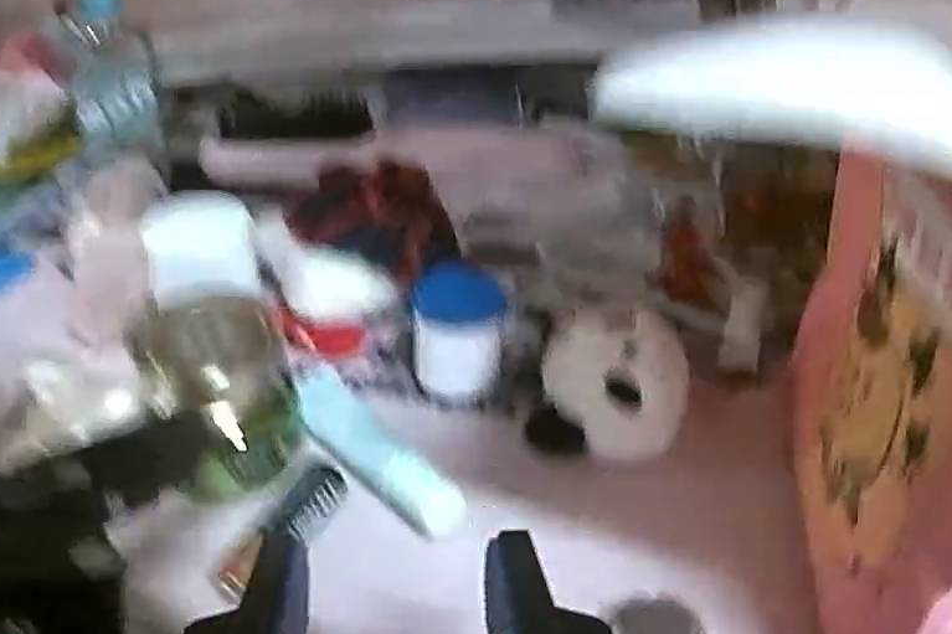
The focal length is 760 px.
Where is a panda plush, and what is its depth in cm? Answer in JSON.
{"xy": [616, 369], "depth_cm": 22.4}
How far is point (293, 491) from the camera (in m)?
0.21
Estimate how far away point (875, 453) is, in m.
0.15
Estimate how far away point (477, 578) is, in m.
0.20
